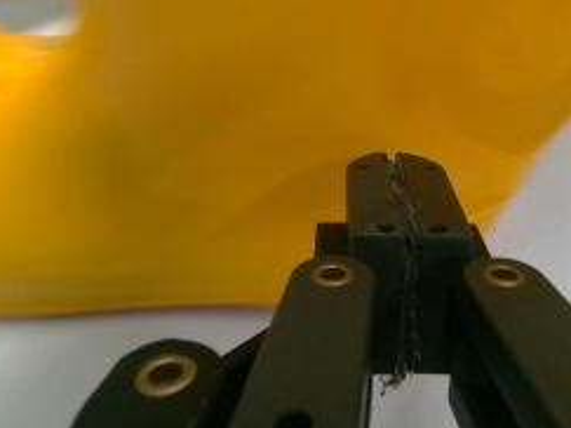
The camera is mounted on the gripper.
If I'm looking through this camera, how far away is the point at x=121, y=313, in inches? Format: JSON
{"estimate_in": 6.5}
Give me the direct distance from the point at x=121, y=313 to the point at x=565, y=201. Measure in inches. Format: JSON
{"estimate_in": 7.3}
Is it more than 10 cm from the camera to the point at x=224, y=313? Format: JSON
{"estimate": true}
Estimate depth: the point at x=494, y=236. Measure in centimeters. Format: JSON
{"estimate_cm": 19.7}
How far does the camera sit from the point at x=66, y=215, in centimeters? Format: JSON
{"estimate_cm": 14.6}
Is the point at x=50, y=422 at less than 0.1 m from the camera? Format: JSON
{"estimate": false}
